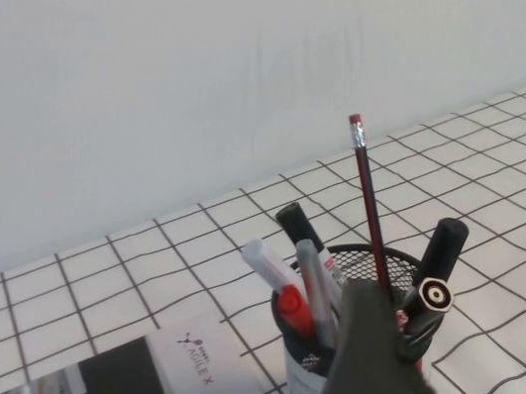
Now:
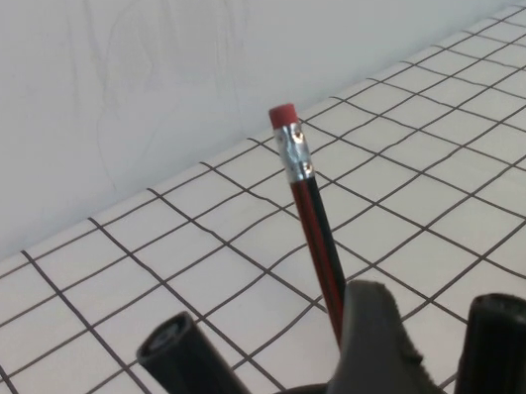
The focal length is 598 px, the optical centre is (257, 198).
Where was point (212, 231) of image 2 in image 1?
[319, 203]
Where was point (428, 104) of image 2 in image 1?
[493, 135]
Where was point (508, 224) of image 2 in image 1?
[524, 218]
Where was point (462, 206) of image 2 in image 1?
[495, 204]
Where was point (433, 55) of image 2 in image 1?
[508, 100]
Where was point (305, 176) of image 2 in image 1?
[361, 145]
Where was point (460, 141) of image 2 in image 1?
[508, 162]
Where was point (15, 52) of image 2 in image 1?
[212, 79]
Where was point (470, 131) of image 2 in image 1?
[518, 156]
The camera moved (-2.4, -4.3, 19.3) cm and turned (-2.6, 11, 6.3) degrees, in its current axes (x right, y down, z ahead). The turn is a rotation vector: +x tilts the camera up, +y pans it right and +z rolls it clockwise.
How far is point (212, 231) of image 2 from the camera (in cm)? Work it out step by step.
Same point in image 1: (319, 203)
Lens distortion: small
Corrected for the turn = (319, 203) rotated by (2.6, -11, -6.3) degrees = (203, 175)
Disparity in y = 175 − 231 = -56 px
Pixels from centre = 175 − 198 = -23 px
Depth = (focal length × move down − pixels from centre × move ahead) ÷ disparity = (598 × (-4.3) − (-23) × 19.3) ÷ (-56) = (-2571.4 − (-443.9)) ÷ (-56) = -2127.5 ÷ (-56) = 38.0 cm
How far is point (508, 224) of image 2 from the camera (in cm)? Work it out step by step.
Same point in image 1: (524, 218)
Lens distortion: small
Corrected for the turn = (524, 218) rotated by (2.6, -11, -6.3) degrees = (395, 169)
Disparity in x = 395 − 508 = -113 px
Pixels from centre = 395 − 257 = 138 px
Depth = (focal length × move right − pixels from centre × move ahead) ÷ disparity = (598 × (-2.4) − 138 × 19.3) ÷ (-113) = (-1435.2 − 2663.4) ÷ (-113) = -4098.6 ÷ (-113) = 36.3 cm
